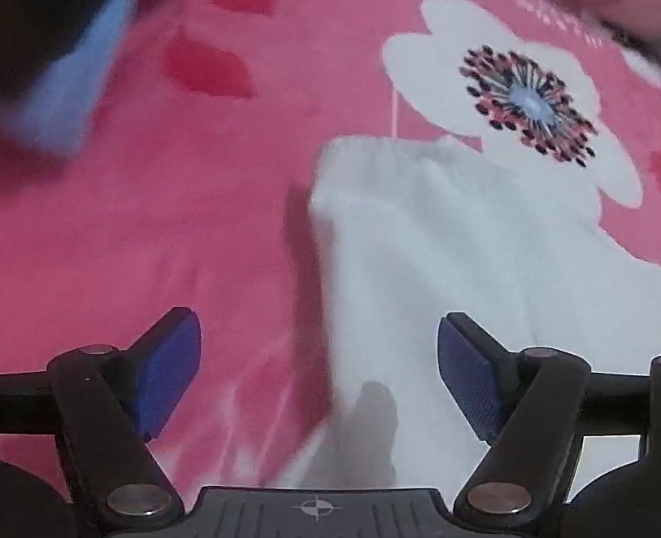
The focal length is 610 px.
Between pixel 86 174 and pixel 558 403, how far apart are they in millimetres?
174

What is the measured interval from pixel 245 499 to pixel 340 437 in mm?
114

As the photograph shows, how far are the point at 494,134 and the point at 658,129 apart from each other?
313 millimetres

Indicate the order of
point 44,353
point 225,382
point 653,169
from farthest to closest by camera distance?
point 653,169 → point 225,382 → point 44,353

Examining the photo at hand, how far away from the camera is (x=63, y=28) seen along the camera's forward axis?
156 mm

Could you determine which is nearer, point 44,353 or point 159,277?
point 44,353

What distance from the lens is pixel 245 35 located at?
1.007ft

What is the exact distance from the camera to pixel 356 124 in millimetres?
309

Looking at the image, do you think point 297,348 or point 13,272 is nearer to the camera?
point 13,272

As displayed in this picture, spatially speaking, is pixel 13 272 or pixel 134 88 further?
pixel 134 88

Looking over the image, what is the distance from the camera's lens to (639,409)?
0.093 m

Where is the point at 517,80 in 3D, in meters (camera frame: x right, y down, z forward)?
(0.147, -0.144, 0.443)

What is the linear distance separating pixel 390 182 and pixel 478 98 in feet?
0.625

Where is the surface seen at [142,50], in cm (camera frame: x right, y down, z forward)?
(-8.7, -9.8, 25.8)

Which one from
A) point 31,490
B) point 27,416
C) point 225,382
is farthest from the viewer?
point 225,382

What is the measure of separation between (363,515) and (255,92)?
0.245m

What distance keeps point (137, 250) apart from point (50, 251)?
0.030 metres

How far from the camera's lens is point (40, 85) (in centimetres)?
15.6

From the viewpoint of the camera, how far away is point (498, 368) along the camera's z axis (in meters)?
0.107

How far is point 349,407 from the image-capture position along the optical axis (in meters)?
0.184

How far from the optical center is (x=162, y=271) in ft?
0.644

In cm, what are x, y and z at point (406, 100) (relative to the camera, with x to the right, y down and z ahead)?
(4.6, -9.9, 34.9)

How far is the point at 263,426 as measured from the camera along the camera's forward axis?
181 millimetres
